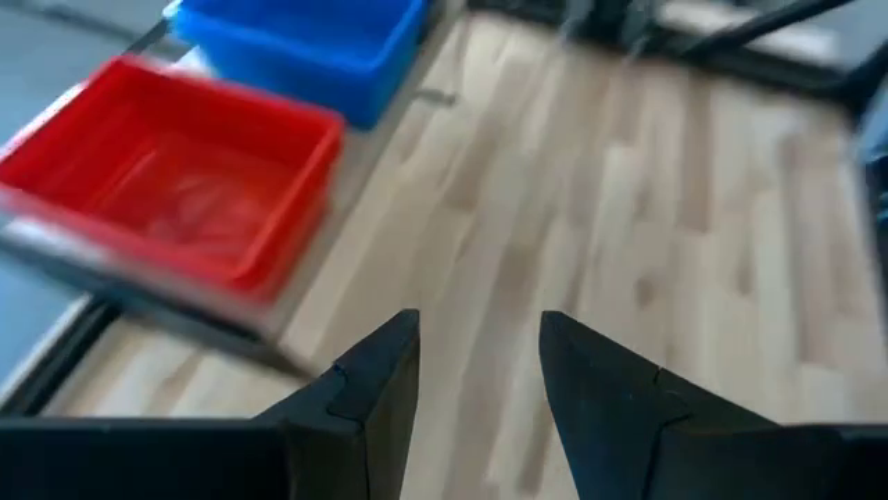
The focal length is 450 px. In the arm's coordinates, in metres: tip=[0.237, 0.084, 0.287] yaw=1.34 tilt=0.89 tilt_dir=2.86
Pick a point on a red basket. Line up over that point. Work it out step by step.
Red basket: pixel (175, 175)
Spot straight below the gripper: (441, 465)
Offset right in the picture ≈ -0.195 m
Offset up in the picture ≈ 0.170 m
Picture right, in the arm's axes = (cos(yaw), sin(yaw)) = (cos(1.34), sin(1.34)) = (0.229, 0.973)
Picture up, in the arm's axes = (-sin(yaw), cos(yaw)) = (-0.973, 0.229)
Move = offset right × picture right + offset up × picture up = -0.195 × (0.229, 0.973) + 0.170 × (-0.973, 0.229) = (-0.210, -0.151) m
New position = tip + move = (0.237, 0.084) + (-0.210, -0.151) = (0.027, -0.067) m
Length of the move = √((-0.210)² + (-0.151)²) = 0.259 m
Already lined up (within 0.02 m)? 0.259 ≥ 0.02, so no
